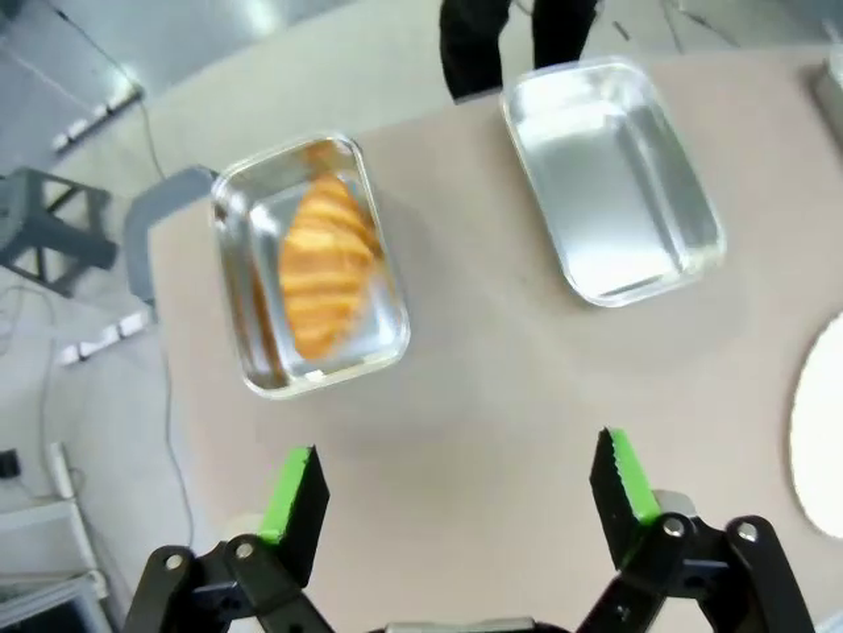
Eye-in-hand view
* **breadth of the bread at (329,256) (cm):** 7.0
